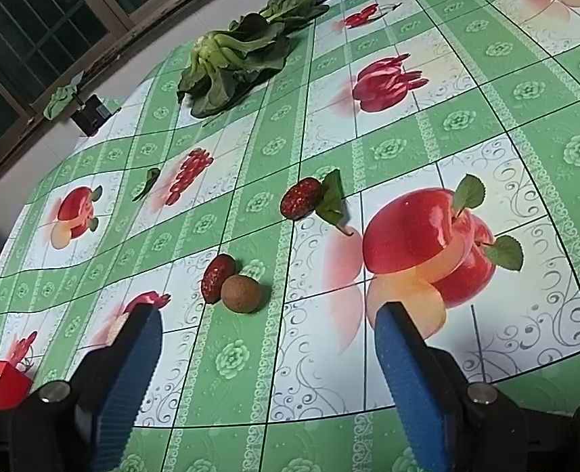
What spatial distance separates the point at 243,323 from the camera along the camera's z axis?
228 mm

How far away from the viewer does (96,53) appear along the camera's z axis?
4.549 feet

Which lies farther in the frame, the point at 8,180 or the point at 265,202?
the point at 8,180

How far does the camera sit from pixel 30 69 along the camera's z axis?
1.520 m

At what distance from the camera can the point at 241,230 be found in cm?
29.0

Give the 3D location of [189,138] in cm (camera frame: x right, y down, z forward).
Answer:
(-12.2, -11.9, 49.1)

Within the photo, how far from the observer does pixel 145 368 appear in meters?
0.103

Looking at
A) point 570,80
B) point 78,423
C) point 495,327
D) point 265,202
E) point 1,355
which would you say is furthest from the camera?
point 1,355

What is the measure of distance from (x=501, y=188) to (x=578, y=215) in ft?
0.149

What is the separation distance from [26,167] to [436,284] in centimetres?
192.0

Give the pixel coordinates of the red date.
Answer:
[218,276]

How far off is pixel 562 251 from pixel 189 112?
48.7cm

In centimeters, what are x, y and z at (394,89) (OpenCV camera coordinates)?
(8.3, -11.3, 30.4)

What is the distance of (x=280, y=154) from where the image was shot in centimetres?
33.1

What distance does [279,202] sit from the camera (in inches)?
11.35

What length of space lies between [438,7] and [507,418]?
41.7 centimetres

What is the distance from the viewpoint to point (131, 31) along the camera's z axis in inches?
52.19

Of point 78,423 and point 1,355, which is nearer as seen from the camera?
point 78,423
